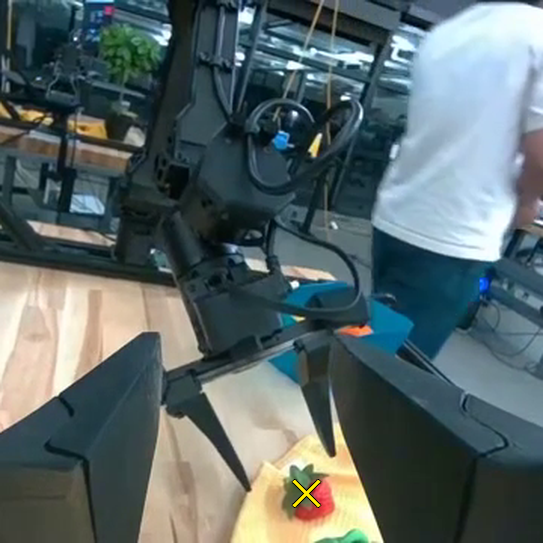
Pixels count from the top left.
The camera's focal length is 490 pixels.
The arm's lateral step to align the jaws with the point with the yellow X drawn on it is 56 mm to the right.
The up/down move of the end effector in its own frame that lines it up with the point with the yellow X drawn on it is 212 mm down.
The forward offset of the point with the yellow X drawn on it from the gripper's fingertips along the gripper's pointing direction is 170 mm.
